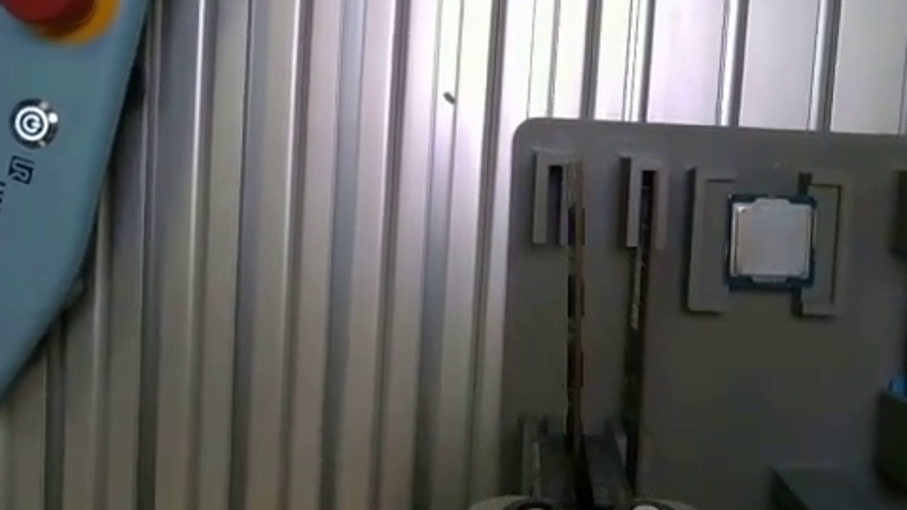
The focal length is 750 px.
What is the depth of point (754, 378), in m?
0.312
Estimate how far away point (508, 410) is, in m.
0.314
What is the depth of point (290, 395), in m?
0.316
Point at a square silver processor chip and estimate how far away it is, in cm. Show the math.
Location: (771, 226)
Opposite edges: (771, 198), (771, 285)
Size in pixels = 285 - 198 = 87 px
True size ≈ 3.5 cm
Distance = focal length · true size / size in pixels = 750 · 3.5 / 87 = 30.2 cm
